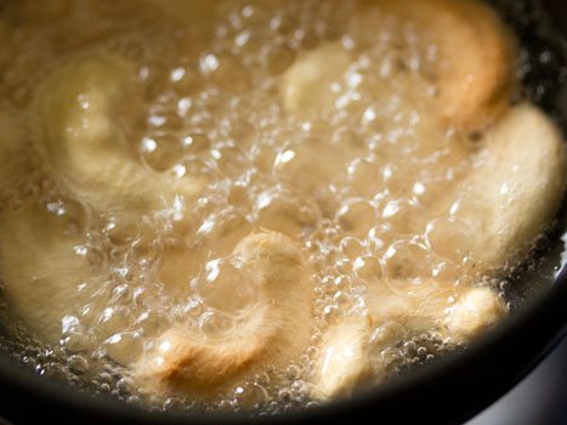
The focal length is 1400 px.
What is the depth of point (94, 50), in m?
0.236
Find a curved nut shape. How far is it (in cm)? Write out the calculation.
Position in the image: (409, 317)
Opposite edges: (319, 366), (489, 290)
Size in pixels = √((489 − 319)² + (366 − 290)²) = 186 px
Actual size ≈ 2.7 cm
Depth = focal length × actual size / size in pixels = 1400 × 2.7 / 186 = 20.3 cm
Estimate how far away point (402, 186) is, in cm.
22.2
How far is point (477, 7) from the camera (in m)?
0.244
